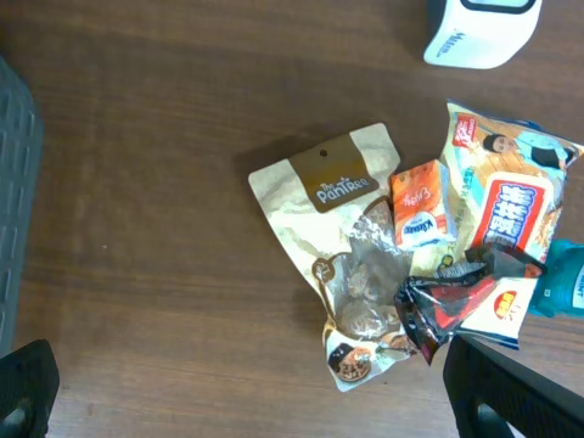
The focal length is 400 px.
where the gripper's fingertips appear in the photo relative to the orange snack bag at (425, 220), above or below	Below.
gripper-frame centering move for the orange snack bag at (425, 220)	153 millimeters right, 83 millimeters down.
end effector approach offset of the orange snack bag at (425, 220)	244 millimeters.
